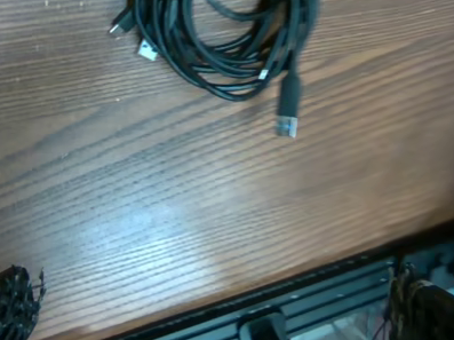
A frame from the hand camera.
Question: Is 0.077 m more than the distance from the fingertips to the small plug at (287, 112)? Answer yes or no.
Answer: No.

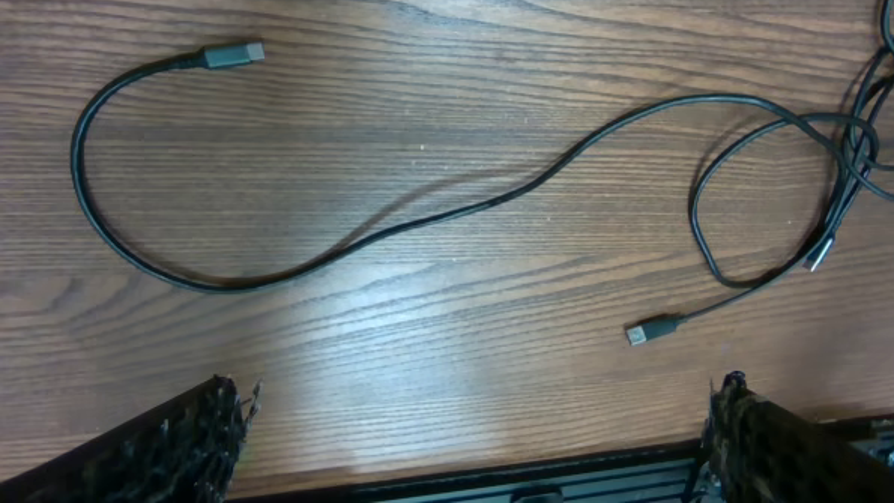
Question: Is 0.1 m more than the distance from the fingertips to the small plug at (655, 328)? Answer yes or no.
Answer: No.

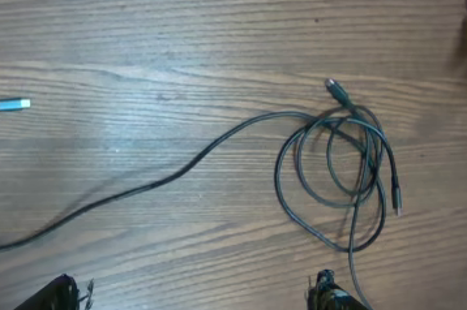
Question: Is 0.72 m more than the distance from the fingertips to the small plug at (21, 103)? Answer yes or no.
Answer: Yes.

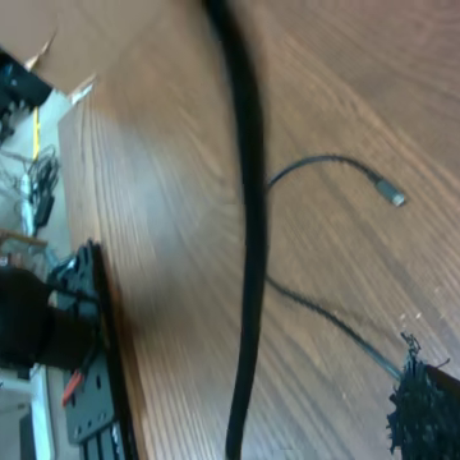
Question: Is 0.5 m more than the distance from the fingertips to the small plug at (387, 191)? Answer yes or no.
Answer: Yes.

